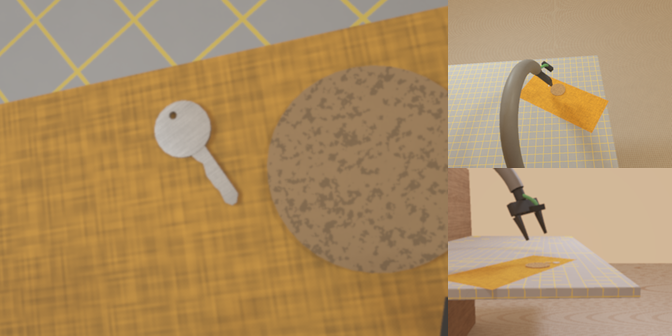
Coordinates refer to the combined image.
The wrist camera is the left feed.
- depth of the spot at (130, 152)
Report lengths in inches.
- 8.3 in
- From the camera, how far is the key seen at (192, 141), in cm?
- 20.2 cm
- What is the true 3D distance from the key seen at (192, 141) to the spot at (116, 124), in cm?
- 4.2 cm
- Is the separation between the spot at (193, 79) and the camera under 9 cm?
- no
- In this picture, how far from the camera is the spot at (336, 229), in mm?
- 184 mm
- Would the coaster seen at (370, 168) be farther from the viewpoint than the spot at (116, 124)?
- no
